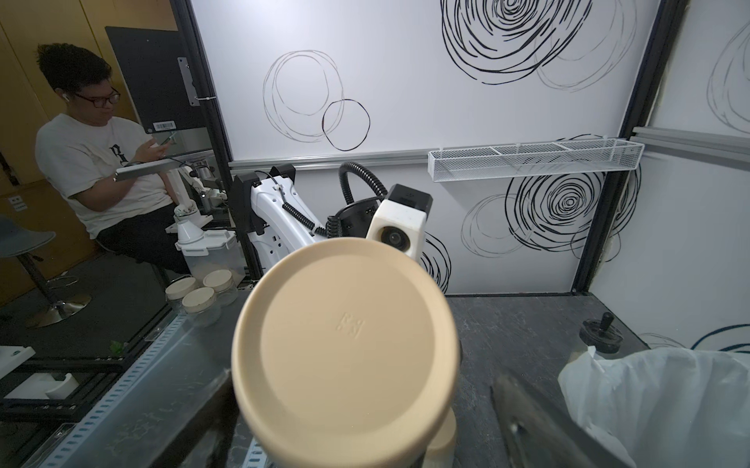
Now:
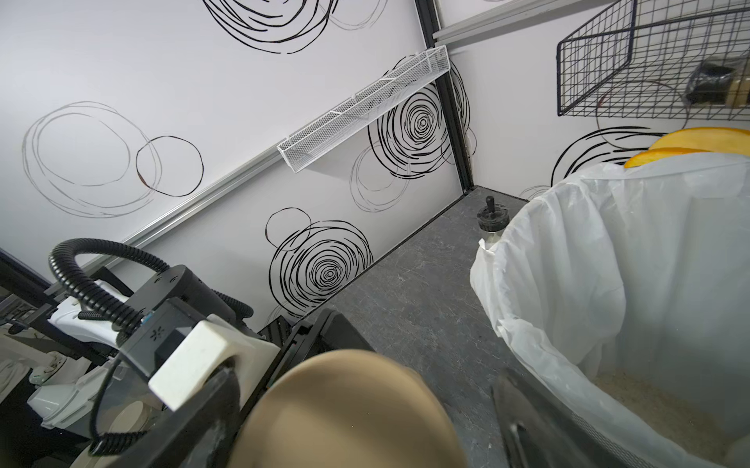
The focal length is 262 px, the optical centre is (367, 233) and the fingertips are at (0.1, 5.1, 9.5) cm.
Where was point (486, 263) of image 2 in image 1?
[591, 370]
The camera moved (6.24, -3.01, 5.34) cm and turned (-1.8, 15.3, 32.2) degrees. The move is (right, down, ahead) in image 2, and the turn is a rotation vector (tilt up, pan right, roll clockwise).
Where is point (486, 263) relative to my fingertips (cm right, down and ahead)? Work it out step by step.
Match in image 1: (591, 370)
Lens distortion: small, but non-square pixels can throw off triangulation
Depth by eye ≈ 28.6 cm
Right of the camera ≈ 13.0 cm
Down from the camera ≈ 3.1 cm
From the fingertips = (right, down, depth) - fingertips = (13.0, 3.1, 28.6) - (0.1, 5.1, 9.5) = (12.9, -2.0, 19.1) cm
Between the fingers? no
